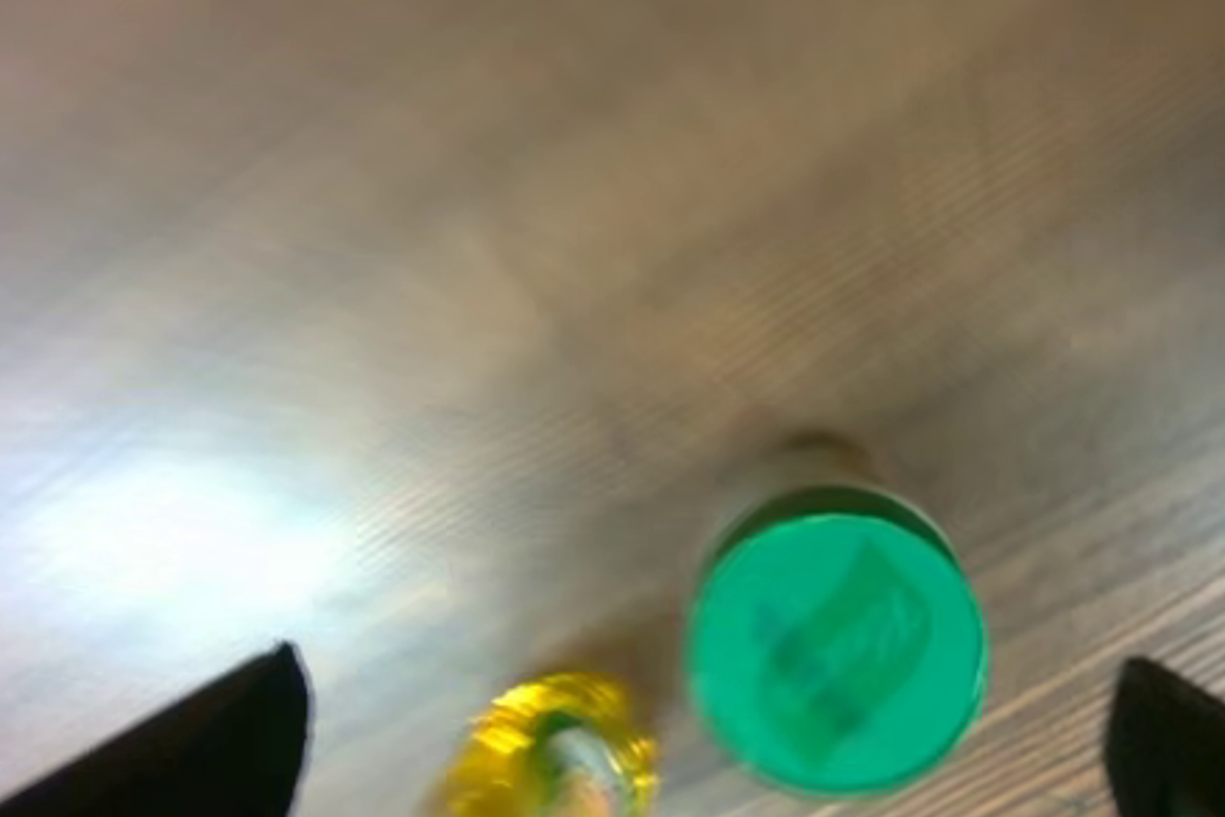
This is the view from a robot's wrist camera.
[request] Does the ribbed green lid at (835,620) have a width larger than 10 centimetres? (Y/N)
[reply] N.
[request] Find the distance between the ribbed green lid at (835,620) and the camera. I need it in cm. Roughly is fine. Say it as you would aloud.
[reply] Twenty centimetres.
